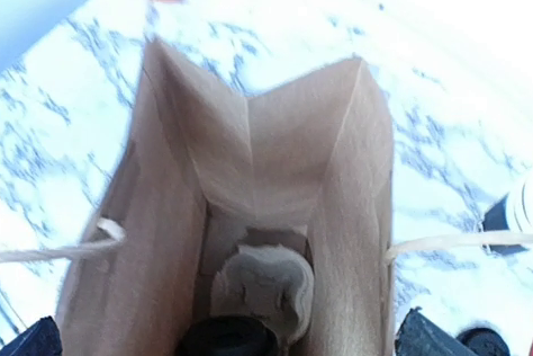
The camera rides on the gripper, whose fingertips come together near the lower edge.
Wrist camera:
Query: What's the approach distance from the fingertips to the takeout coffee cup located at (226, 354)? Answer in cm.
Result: Approx. 11.6cm.
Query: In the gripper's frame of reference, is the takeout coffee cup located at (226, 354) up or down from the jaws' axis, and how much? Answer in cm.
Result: Down by 17.8cm.
